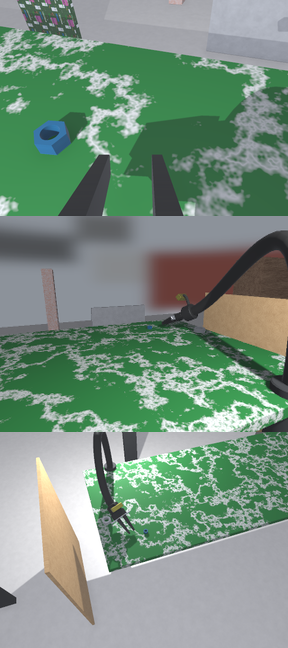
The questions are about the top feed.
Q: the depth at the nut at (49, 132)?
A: 8.0 in
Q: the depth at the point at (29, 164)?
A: 7.4 in
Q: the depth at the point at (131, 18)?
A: 94.6 in
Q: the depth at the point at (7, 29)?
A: 14.8 in
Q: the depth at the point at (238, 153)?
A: 7.2 in
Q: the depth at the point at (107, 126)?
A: 8.3 in
